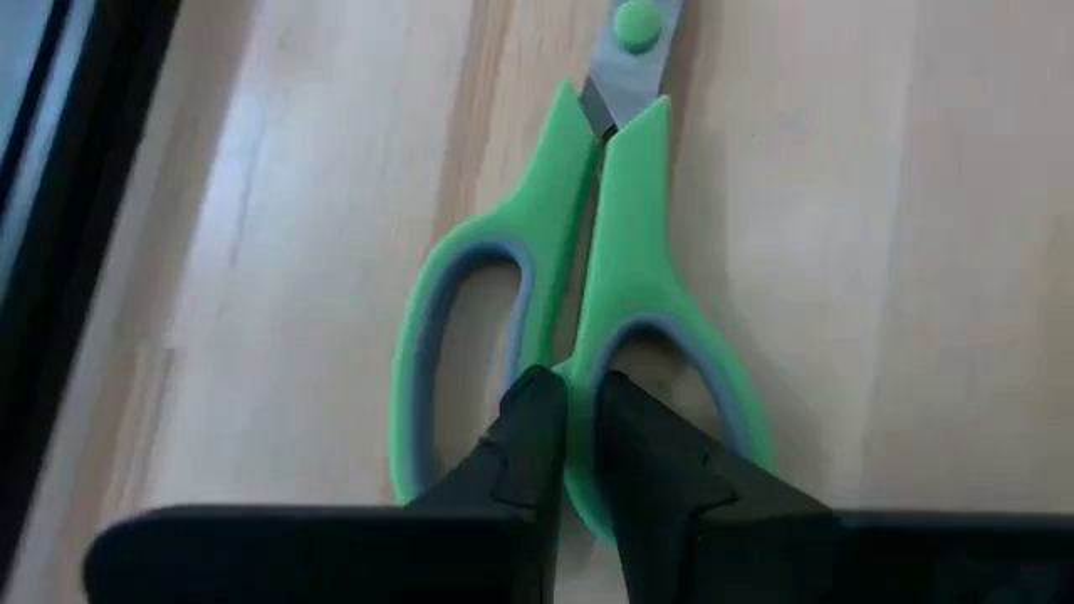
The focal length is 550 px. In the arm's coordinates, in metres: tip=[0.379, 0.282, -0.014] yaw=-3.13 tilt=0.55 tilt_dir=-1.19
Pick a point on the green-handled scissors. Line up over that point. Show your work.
Green-handled scissors: pixel (630, 244)
Going straight down, the gripper lands at: (591, 401)
Gap right in the picture ~ 0.010 m
Gap up in the picture ~ 0.027 m
Picture right, in the arm's axes = (cos(yaw), sin(yaw)) = (cos(-3.13), sin(-3.13)) = (-1.000, -0.012)
Picture up, in the arm's axes = (-sin(yaw), cos(yaw)) = (0.012, -1.000)
Move = gap right * picture right + gap up * picture up = 0.010 * (-1.000, -0.012) + 0.027 * (0.012, -1.000) = (-0.010, -0.027) m
Target = tip + move = (0.379, 0.282) + (-0.010, -0.027) = (0.369, 0.255) m
Distance to move = sqrt((-0.010)**2 + (-0.027)**2) = 0.029 m
Lined up before the move (within 0.02 m)? 0.029 >= 0.02, so no
